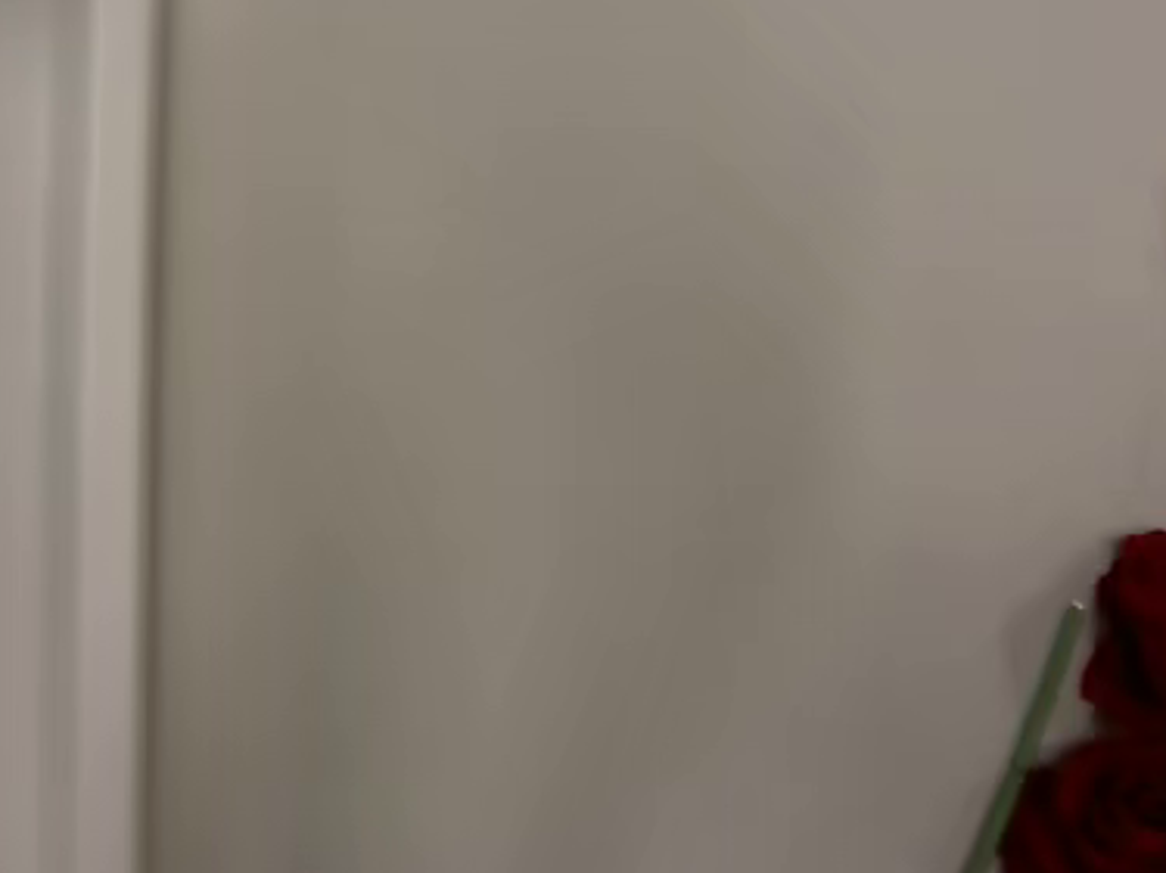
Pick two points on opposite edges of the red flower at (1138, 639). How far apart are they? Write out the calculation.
Real size ≈ 6.8 cm
Opposite edges: (1138, 535), (1138, 725)
Size in the image = 725 − 535 = 190 px
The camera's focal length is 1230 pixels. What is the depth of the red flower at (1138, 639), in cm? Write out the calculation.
Distance = focal length × real size ÷ size in the image = 1230 × 6.8 ÷ 190 = 44.0 cm
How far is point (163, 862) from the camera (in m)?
0.304
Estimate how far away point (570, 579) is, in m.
0.351
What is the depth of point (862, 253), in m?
0.396
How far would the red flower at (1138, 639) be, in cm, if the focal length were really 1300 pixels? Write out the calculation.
Distance = focal length × real size ÷ size in the image = 1300 × 6.8 ÷ 190 = 46.5 cm
